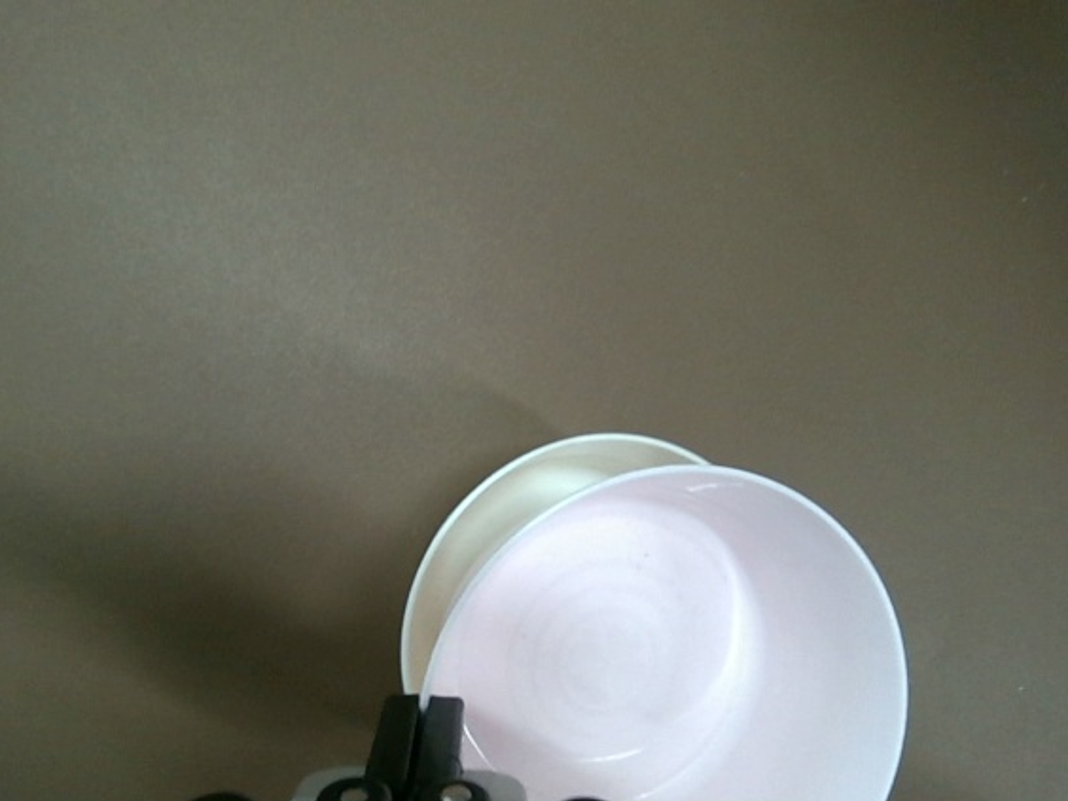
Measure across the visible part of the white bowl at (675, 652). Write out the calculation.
True span ~ 10.8 cm
Opposite edges: (472, 583), (902, 737)
Span in the image = sqrt((902 - 472)**2 + (737 - 583)**2) = 457 px
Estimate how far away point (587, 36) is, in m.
0.243
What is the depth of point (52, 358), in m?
0.212
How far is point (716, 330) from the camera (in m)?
0.262
